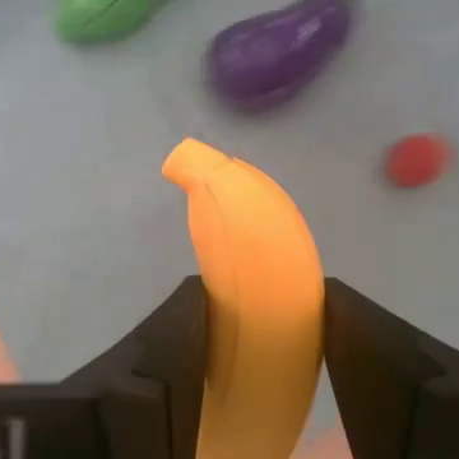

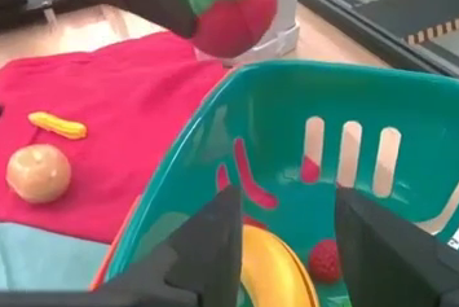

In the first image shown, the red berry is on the right.
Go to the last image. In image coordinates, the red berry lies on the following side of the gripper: right.
